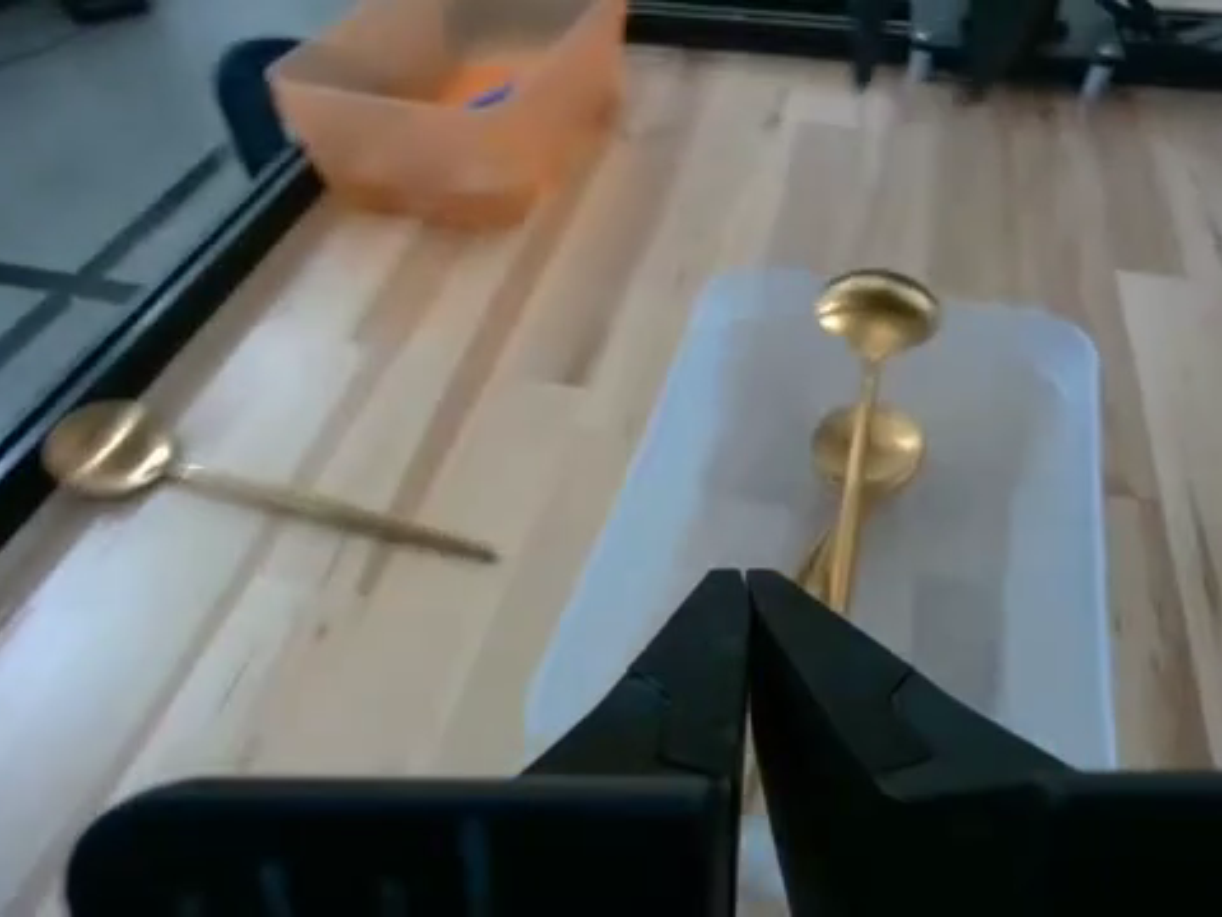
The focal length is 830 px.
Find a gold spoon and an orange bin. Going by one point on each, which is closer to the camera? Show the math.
Gold spoon: pixel (110, 447), depth ≈ 30.6 cm
Orange bin: pixel (472, 62), depth ≈ 53.1 cm
Comparison: 30.6 < 53.1
Closer: gold spoon
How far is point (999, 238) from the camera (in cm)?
41.0
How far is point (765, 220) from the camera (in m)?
0.422
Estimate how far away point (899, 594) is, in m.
0.276
